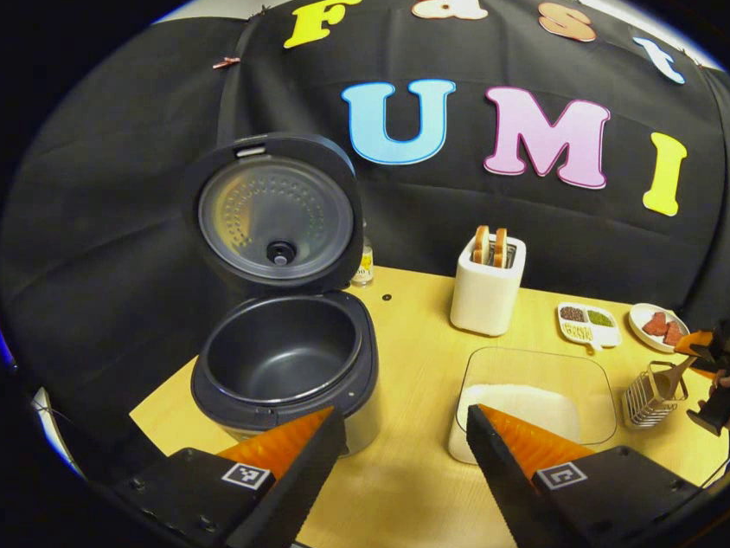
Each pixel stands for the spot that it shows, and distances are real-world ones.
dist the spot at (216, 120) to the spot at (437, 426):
1.187 m
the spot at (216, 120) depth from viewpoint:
0.758 m
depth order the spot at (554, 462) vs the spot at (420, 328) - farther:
the spot at (420, 328)
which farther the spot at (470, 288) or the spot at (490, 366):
the spot at (470, 288)
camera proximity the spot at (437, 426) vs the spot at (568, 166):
the spot at (437, 426)
